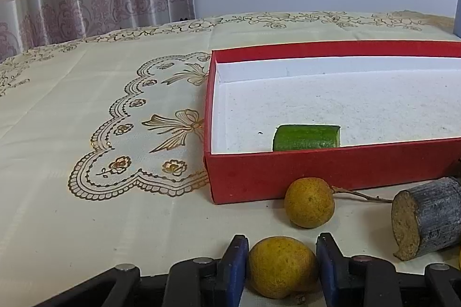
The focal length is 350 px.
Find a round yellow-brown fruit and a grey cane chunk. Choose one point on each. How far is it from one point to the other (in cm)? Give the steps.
Round yellow-brown fruit: pixel (282, 266), depth ~ 13.1 cm
Grey cane chunk: pixel (432, 218), depth ~ 15.2 cm
Difference across the image ~ 7.0 cm
Depth difference = 15.2 - 13.1 = 2.1 cm
Total distance = sqrt(difference across the image**2 + depth difference**2) = sqrt(7.0**2 + 2.1**2) = 7.3 cm
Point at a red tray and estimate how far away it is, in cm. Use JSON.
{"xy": [380, 167], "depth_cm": 19.9}
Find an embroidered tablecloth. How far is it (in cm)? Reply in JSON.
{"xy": [49, 153], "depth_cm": 25.3}
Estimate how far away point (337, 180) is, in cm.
20.1
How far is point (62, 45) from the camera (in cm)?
54.3
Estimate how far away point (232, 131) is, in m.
0.268
